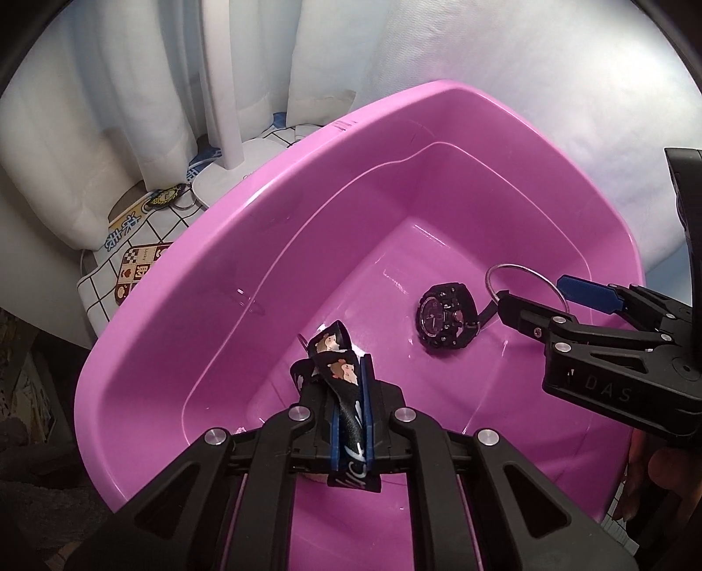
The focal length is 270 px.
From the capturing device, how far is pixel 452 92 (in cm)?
16.4

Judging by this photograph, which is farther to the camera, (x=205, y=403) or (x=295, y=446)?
(x=205, y=403)

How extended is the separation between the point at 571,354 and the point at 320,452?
9.6 centimetres

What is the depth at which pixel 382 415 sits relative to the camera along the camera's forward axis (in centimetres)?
8.3

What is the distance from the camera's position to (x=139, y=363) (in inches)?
2.82

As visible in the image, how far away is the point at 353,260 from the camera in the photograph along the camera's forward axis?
0.840ft

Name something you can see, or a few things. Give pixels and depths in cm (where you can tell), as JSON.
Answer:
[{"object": "table", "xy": [107, 283]}, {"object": "black printed strap", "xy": [338, 364], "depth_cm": 10.7}]

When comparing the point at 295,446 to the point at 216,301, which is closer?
the point at 295,446

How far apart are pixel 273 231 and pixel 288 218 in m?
0.010

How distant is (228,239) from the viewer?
0.090m

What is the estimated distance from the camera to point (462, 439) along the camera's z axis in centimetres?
6.9

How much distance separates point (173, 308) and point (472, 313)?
0.850ft

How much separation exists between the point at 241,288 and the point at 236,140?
258mm

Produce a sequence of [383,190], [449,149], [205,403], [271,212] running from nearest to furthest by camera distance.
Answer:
[271,212] → [205,403] → [383,190] → [449,149]

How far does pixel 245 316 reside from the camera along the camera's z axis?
0.135 metres

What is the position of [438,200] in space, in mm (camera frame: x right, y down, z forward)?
(99, -107, 282)

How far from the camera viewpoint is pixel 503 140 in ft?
0.619

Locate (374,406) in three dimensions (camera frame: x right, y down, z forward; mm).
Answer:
(8, 38, 87)
